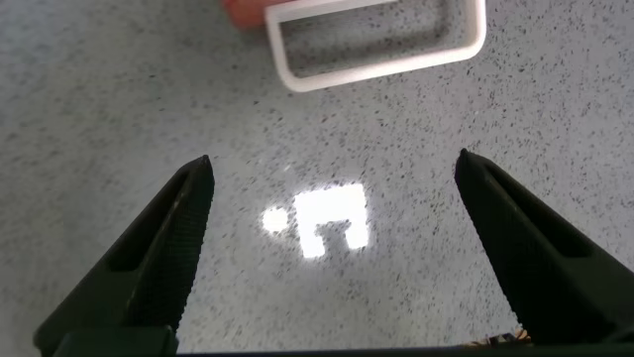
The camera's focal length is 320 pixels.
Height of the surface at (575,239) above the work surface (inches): 8
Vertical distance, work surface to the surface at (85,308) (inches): 8
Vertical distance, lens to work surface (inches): 11
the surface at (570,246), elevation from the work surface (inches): 8
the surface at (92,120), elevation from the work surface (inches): 0
